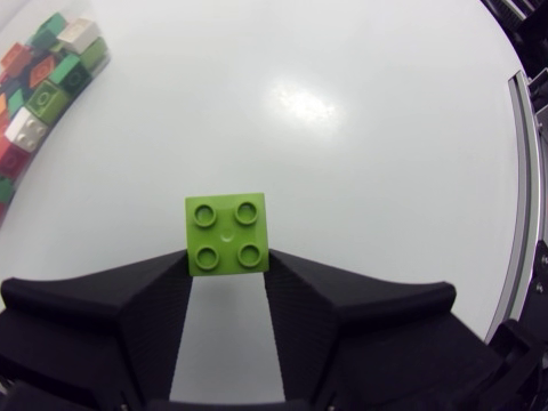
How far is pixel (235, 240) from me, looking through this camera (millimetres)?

95 mm.

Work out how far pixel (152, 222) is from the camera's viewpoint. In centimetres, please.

16.6 cm.

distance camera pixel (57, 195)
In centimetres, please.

15.9 cm.

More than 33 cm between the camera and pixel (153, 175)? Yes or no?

No.

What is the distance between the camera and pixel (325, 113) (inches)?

7.7 in.

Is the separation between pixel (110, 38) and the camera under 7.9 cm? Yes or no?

No.

